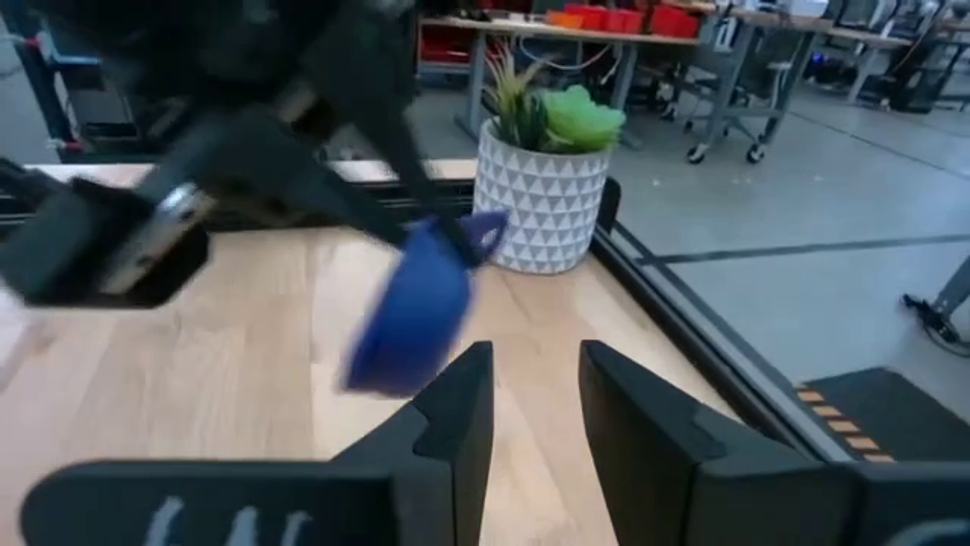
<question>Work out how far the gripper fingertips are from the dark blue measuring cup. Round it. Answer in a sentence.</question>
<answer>The gap from the gripper tips to the dark blue measuring cup is around 0.04 metres.</answer>
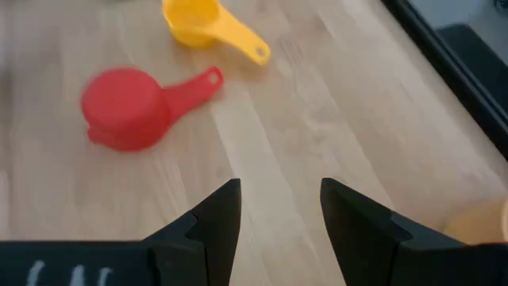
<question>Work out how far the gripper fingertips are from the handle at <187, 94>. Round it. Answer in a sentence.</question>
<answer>The gap from the gripper tips to the handle at <187, 94> is around 0.20 metres.</answer>
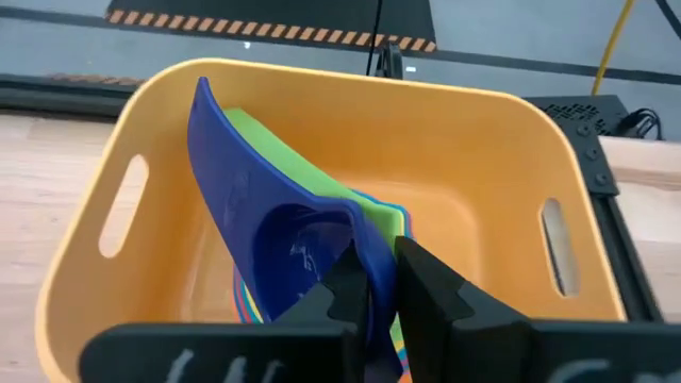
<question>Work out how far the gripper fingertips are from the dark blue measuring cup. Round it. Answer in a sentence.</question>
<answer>The gap from the gripper tips to the dark blue measuring cup is around 0.03 metres.</answer>
